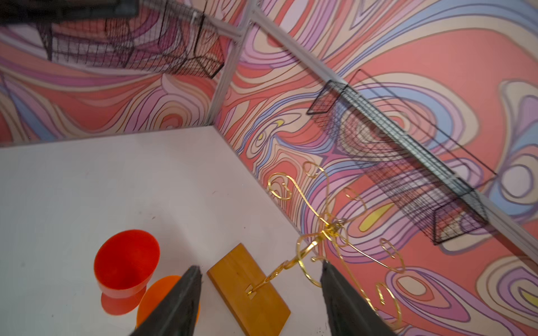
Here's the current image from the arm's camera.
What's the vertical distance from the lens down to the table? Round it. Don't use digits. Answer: Fifty-one centimetres.
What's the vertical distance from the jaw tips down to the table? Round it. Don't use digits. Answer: Forty-two centimetres.
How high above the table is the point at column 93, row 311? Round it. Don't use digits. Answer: Zero centimetres.
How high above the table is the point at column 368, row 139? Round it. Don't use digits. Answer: Thirty-nine centimetres.
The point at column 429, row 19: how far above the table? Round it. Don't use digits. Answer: Sixty-six centimetres.
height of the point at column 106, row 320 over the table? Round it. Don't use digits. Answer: Zero centimetres.
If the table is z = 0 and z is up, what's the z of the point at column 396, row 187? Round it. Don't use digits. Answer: Thirty-four centimetres.
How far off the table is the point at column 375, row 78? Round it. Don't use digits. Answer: Fifty-one centimetres.
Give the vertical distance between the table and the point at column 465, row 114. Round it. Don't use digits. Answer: Fifty-six centimetres.
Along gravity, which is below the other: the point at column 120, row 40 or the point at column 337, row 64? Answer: The point at column 120, row 40.
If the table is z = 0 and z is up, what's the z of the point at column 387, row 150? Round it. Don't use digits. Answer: Forty centimetres.
